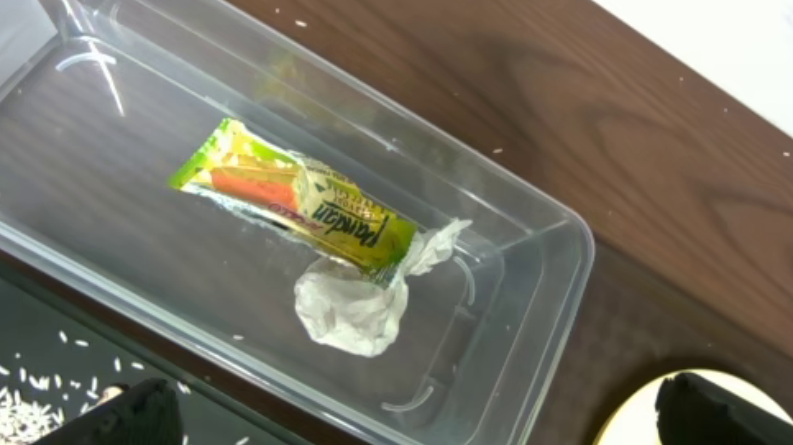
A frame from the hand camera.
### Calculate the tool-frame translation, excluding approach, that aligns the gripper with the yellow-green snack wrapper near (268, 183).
left by 8.3 cm, down by 4.3 cm

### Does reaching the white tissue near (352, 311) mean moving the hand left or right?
left

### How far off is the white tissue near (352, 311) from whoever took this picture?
roughly 28.5 cm

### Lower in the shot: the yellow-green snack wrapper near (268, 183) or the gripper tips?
the gripper tips

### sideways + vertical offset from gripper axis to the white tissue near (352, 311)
left by 3.3 cm, down by 9.9 cm

